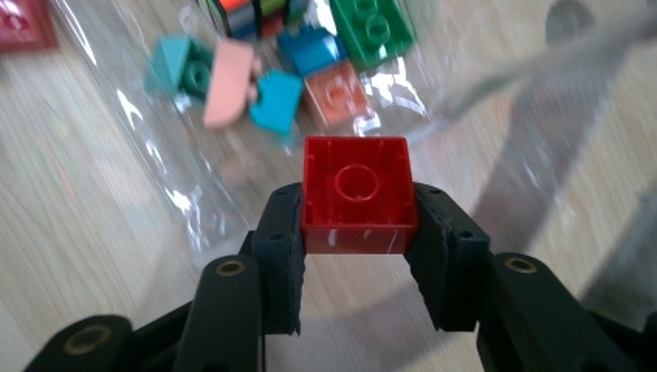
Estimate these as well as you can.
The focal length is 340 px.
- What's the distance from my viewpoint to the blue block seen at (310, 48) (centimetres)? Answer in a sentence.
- In this image, the depth of the blue block seen at (310, 48) is roughly 19.2 cm.
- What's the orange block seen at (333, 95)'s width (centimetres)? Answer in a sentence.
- To grasp the orange block seen at (333, 95), the gripper must open about 3.2 cm.
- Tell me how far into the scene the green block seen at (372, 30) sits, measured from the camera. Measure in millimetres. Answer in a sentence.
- From where the picture was taken, the green block seen at (372, 30) is about 187 mm away.
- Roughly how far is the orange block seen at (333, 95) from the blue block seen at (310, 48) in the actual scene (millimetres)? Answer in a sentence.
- The orange block seen at (333, 95) and the blue block seen at (310, 48) sit about 29 mm from each other.
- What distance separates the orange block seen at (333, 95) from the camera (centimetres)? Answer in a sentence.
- The distance from the camera to the orange block seen at (333, 95) is 20.0 cm.
